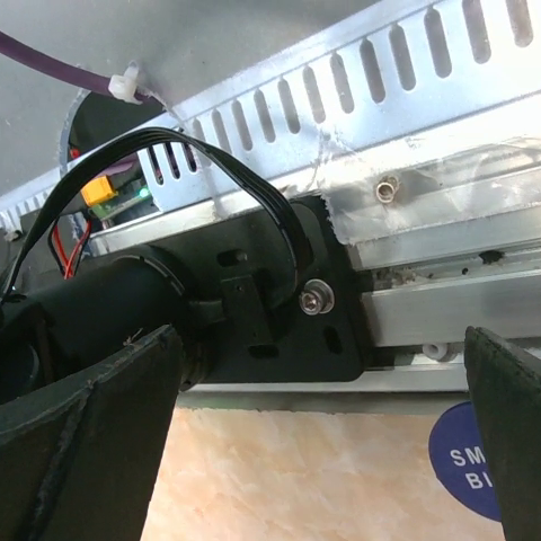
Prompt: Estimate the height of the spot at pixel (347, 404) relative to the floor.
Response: 0.000 meters.

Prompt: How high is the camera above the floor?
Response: 0.149 meters.

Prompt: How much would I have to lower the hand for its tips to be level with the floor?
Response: 0.034 meters.

